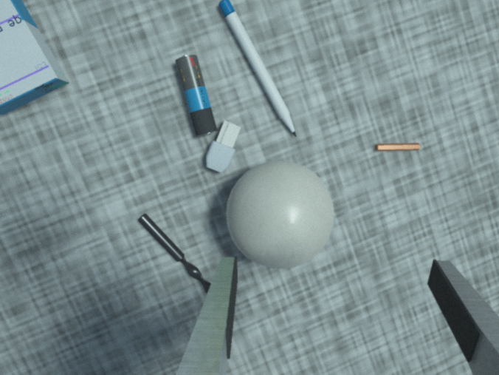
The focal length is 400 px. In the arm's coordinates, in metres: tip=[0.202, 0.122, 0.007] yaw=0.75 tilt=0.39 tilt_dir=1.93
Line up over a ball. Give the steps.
Ball: at (280, 214)
Where the gripper would land: (283, 216)
Gap right in the picture ~ -0.002 m
Gap up in the picture ~ 0.001 m
Picture right, in the arm's axes = (cos(yaw), sin(yaw)) = (cos(0.75), sin(0.75)) = (0.732, 0.682)
Picture up, in the arm's axes = (-sin(yaw), cos(yaw)) = (-0.682, 0.732)
Move = gap right * picture right + gap up * picture up = -0.002 * (0.732, 0.682) + 0.001 * (-0.682, 0.732) = (-0.002, -0.001) m
New position = tip + move = (0.202, 0.122) + (-0.002, -0.001) = (0.200, 0.121) m
Distance to move = sqrt((-0.002)**2 + (-0.001)**2) = 0.002 m
Already lined up (within 0.02 m)? 0.002 < 0.02, so yes
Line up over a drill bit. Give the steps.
Drill bit: at (172, 249)
Where the gripper would land: (283, 216)
Gap right in the picture ~ -0.064 m
Gap up in the picture ~ -0.033 m
Picture right, in the arm's axes = (cos(yaw), sin(yaw)) = (cos(0.75), sin(0.75)) = (0.732, 0.682)
Picture up, in the arm's axes = (-sin(yaw), cos(yaw)) = (-0.682, 0.732)
Move = gap right * picture right + gap up * picture up = -0.064 * (0.732, 0.682) + (-0.033) * (-0.682, 0.732) = (-0.024, -0.068) m
New position = tip + move = (0.202, 0.122) + (-0.024, -0.068) = (0.178, 0.054) m
Distance to move = sqrt((-0.024)**2 + (-0.068)**2) = 0.072 m
Already lined up (within 0.02 m)? 0.072 >= 0.02, so no
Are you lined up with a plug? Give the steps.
Plug: at (222, 148)
Where the gripper would land: (283, 216)
Gap right in the picture ~ -0.031 m
Gap up in the picture ~ 0.034 m
Picture right, in the arm's axes = (cos(yaw), sin(yaw)) = (cos(0.75), sin(0.75)) = (0.732, 0.682)
Picture up, in the arm's axes = (-sin(yaw), cos(yaw)) = (-0.682, 0.732)
Move = gap right * picture right + gap up * picture up = -0.031 * (0.732, 0.682) + 0.034 * (-0.682, 0.732) = (-0.046, 0.004) m
New position = tip + move = (0.202, 0.122) + (-0.046, 0.004) = (0.156, 0.126) m
Distance to move = sqrt((-0.046)**2 + 0.004**2) = 0.046 m
Lined up (within 0.02 m)? 0.046 >= 0.02, so no
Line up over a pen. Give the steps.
Pen: at (256, 63)
Where the gripper would land: (283, 216)
Gap right in the picture ~ -0.009 m
Gap up in the picture ~ 0.090 m
Picture right, in the arm's axes = (cos(yaw), sin(yaw)) = (cos(0.75), sin(0.75)) = (0.732, 0.682)
Picture up, in the arm's axes = (-sin(yaw), cos(yaw)) = (-0.682, 0.732)
Move = gap right * picture right + gap up * picture up = -0.009 * (0.732, 0.682) + 0.090 * (-0.682, 0.732) = (-0.068, 0.060) m
New position = tip + move = (0.202, 0.122) + (-0.068, 0.060) = (0.134, 0.182) m
Distance to move = sqrt((-0.068)**2 + 0.060**2) = 0.091 m
Already lined up (within 0.02 m)? 0.091 >= 0.02, so no
